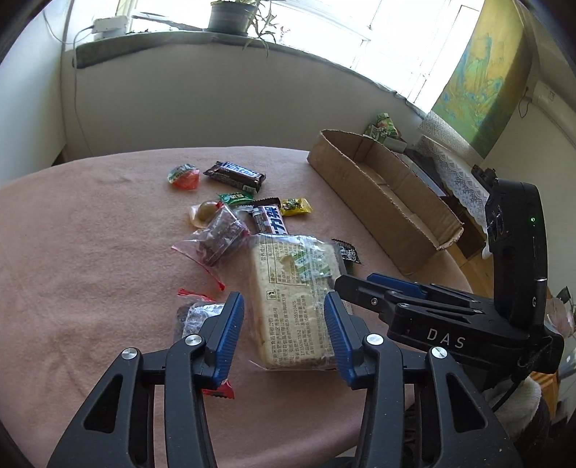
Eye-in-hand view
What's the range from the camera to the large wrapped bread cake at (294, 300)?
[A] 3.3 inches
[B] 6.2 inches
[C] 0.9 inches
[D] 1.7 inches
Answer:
[B]
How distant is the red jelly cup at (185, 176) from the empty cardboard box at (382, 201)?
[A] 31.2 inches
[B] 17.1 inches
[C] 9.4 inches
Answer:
[C]
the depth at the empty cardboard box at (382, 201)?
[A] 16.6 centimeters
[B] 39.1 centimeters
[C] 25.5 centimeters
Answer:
[C]
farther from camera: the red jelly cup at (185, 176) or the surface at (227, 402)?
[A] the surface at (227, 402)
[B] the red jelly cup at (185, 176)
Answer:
[B]
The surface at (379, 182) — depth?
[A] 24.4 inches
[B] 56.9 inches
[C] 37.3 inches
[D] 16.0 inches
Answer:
[D]
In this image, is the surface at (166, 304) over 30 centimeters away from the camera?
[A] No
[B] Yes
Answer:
[A]
